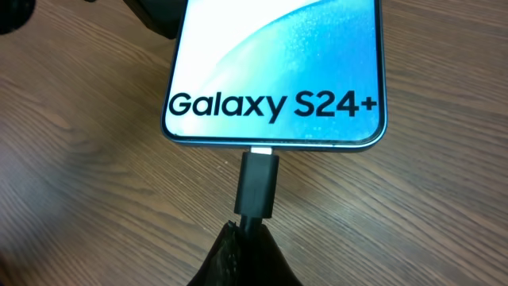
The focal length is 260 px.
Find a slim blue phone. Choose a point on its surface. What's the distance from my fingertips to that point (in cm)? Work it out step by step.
Where the fingertips would meet: at (251, 236), depth ≈ 9.5 cm
Slim blue phone: at (275, 86), depth ≈ 8.6 cm
Forward = object depth - fingertip depth = 8.6 - 9.5 = -0.9 cm
Right of the fingertips ≈ 0.8 cm
Down from the fingertips ≈ -5.3 cm
Distance = sqrt(forward^2 + right^2 + down^2) = sqrt((-0.9)^2 + 0.8^2 + (-5.3)^2) = 5.4 cm
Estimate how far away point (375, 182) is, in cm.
27.2
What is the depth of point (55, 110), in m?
0.41
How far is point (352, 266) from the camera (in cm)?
25.2
